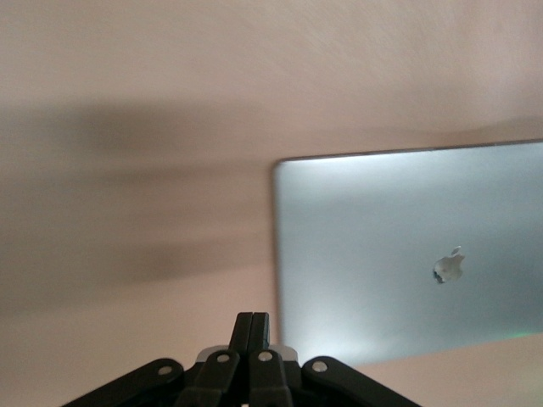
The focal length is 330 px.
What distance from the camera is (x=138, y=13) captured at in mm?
188

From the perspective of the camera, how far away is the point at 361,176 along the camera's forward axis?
25.2 centimetres

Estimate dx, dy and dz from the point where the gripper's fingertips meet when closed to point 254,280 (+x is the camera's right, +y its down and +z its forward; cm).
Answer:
(-0.6, -0.2, 10.8)

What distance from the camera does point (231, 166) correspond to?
232 millimetres

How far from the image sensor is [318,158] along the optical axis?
0.790 ft

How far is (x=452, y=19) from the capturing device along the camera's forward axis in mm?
223

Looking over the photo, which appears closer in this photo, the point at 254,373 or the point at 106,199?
the point at 254,373

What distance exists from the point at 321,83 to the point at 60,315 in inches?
10.21

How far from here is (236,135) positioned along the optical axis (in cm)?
22.5

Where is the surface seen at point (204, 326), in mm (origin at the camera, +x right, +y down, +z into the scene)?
(-59, 102, 280)

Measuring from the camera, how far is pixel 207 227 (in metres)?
0.246

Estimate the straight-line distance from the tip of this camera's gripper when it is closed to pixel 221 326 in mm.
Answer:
131

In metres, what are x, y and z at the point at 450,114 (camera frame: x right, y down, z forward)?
(0.134, -0.071, 0.249)

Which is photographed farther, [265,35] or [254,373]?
[265,35]

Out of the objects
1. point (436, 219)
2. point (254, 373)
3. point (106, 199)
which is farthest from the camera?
point (436, 219)

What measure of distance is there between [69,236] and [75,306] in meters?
0.060

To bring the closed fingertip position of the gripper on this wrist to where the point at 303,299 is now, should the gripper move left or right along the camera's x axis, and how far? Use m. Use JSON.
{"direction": "right", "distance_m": 0.036}

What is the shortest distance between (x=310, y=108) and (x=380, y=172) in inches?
2.94

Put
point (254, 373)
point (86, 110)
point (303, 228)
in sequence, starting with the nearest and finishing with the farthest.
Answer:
1. point (254, 373)
2. point (86, 110)
3. point (303, 228)

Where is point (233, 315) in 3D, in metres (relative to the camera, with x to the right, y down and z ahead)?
(-0.035, 0.092, 0.281)

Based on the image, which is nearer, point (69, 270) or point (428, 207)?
point (69, 270)

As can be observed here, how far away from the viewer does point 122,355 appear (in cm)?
27.5

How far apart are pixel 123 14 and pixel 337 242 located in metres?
0.213

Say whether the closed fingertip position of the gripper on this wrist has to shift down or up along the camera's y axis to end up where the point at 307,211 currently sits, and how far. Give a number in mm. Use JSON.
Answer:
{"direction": "up", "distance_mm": 59}

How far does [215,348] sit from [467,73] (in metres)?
0.251

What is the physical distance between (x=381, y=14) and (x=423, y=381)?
36.5 cm

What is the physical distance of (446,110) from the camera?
248 mm
